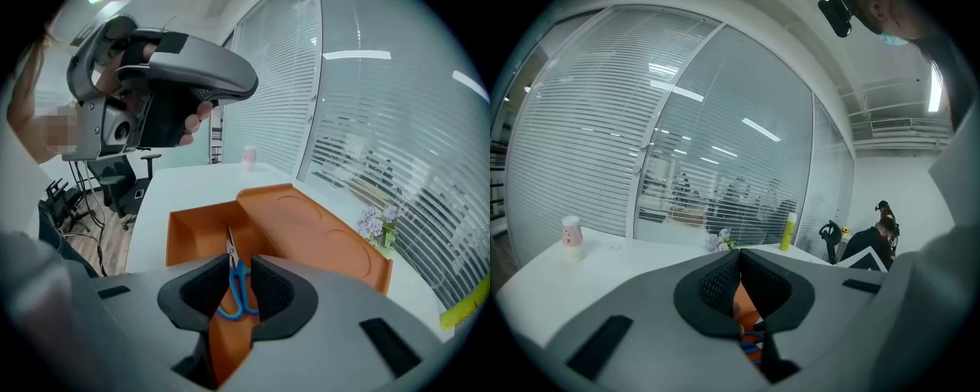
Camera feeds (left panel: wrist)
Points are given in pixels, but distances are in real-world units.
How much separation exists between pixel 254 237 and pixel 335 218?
15.2 centimetres

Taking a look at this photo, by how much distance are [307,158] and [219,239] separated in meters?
0.477

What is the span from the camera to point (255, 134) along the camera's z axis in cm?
73.0

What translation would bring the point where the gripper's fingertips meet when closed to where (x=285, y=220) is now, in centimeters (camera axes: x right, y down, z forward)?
(6.7, -1.5, 6.1)

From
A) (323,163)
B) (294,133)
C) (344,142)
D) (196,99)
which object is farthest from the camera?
(294,133)

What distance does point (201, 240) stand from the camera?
18.5cm

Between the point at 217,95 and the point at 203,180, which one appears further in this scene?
the point at 203,180

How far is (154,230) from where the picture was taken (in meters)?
0.185

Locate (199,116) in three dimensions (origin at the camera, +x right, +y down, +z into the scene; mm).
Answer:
(-41, -69, 85)

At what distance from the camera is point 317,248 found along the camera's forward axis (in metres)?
0.129

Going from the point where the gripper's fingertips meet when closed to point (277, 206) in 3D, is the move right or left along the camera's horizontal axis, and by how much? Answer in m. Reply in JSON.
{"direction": "right", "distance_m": 0.062}

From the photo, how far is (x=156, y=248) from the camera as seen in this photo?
0.515ft

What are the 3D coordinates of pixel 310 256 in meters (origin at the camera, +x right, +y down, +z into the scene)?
(0.078, 0.073, 0.119)

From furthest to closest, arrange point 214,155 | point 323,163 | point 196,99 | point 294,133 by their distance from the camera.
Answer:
point 214,155
point 294,133
point 323,163
point 196,99

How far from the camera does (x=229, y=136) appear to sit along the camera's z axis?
1.086 meters

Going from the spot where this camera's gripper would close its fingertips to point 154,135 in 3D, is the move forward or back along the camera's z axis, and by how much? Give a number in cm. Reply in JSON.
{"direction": "back", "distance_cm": 2.8}

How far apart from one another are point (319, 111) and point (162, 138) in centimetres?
53.8

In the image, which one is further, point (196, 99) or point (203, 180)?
point (203, 180)

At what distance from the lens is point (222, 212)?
195 millimetres

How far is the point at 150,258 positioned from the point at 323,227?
0.922ft

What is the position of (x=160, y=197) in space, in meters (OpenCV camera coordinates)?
(-0.232, 0.003, 0.275)

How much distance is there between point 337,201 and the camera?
369 mm

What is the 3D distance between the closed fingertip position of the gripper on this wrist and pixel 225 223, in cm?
10.5

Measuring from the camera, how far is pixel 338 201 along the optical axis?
0.363 meters

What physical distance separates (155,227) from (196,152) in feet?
6.170

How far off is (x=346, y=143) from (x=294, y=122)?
0.255m

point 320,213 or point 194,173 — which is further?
point 194,173
